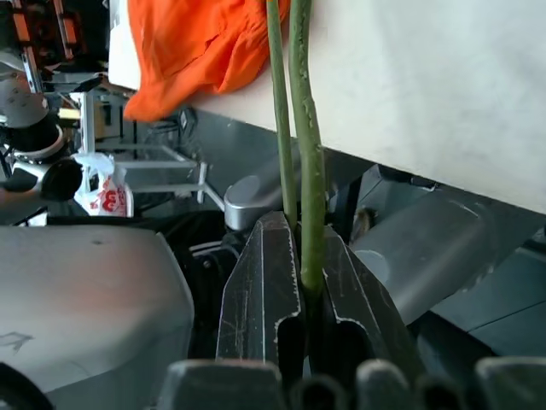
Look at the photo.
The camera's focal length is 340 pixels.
- Is the surface at <494, 131> farther from the camera than the surface at <29, 153>, or is it the other way around?
- The surface at <29, 153>
- What is the true 3D distance from the surface at <241, 276> to the surface at <29, 153> in cm? A rough figure will do. Don't use digits.
- Forty-seven centimetres
- Give me the range from the camera to the surface at <361, 47>. (in cm) A rough figure will do. Don't use digits.
- Sixteen centimetres
- Where along the depth axis is the surface at <403, 298>, counting from the camera in cm? A rough figure will do. Don't use digits.
- Twenty-eight centimetres
- i need the depth for the surface at <409, 79>
(in cm) A rough figure will do. Don't use digits.
- Fifteen centimetres
- If you measured from the camera, how much farther would the surface at <143, 109> be than the surface at <241, 276> in cm? A rough figure will do. Don't use digits.
- Twenty-nine centimetres
- Calculate the distance from the surface at <361, 47> to the surface at <494, 131>. (in cm) A rough figure will do. Don't use digits.
- Eight centimetres
